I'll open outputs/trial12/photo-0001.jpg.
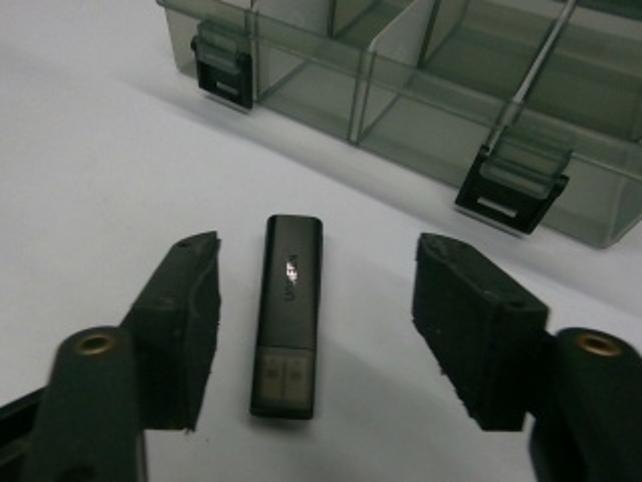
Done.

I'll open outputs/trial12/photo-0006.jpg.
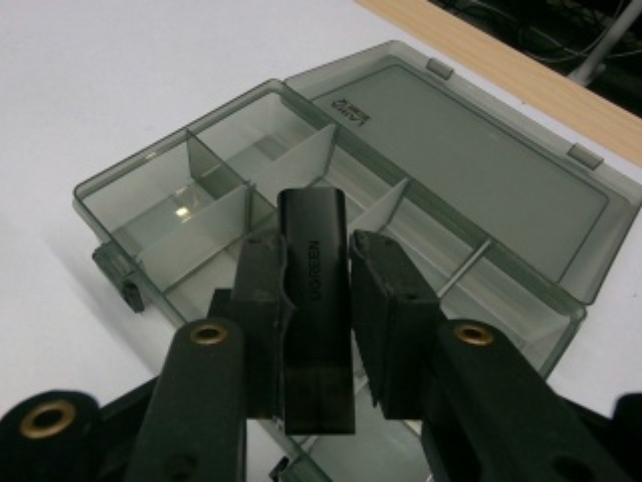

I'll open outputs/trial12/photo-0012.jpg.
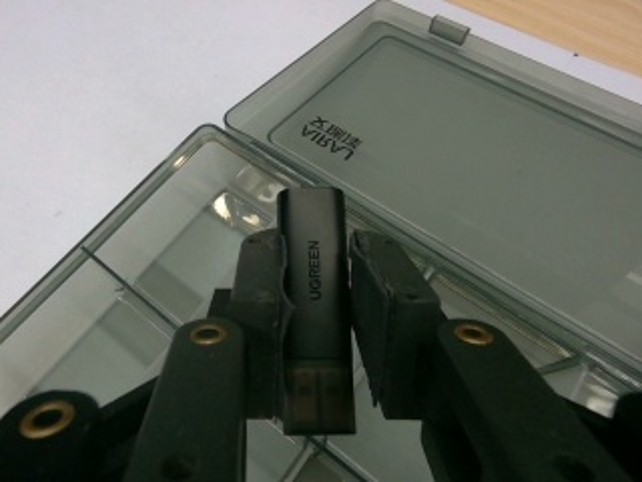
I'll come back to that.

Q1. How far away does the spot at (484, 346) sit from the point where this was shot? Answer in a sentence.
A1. Seen from the camera, the spot at (484, 346) lies at a depth of 7.0 cm.

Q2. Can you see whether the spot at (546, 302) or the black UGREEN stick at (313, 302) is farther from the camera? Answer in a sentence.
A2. Of the two, the spot at (546, 302) and the black UGREEN stick at (313, 302), the farther is the spot at (546, 302).

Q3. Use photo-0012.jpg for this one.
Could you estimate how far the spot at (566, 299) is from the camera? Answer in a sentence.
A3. Relative to the camera, the spot at (566, 299) sits at a depth of 17.6 cm.

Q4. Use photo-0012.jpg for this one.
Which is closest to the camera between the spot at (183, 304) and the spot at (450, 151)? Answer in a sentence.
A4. Between the spot at (183, 304) and the spot at (450, 151), the one more in the foreground is the spot at (183, 304).

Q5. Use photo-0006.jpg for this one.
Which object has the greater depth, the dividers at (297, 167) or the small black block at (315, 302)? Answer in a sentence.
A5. Of the dividers at (297, 167) and the small black block at (315, 302), the camera is farther from the dividers.

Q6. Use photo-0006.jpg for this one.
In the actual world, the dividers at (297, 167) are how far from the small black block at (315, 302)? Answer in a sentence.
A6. The Euclidean distance from the dividers at (297, 167) to the small black block at (315, 302) measures 15.4 cm.

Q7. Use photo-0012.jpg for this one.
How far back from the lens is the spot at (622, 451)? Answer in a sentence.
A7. The distance from the camera to the spot at (622, 451) comes out to 6.1 cm.

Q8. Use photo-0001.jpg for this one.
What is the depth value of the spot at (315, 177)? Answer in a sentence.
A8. The range from the camera to the spot at (315, 177) is 16.6 cm.

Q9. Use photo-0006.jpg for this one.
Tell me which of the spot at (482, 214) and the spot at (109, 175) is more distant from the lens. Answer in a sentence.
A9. Measured from the camera, the farther of the spot at (482, 214) and the spot at (109, 175) is the spot at (482, 214).

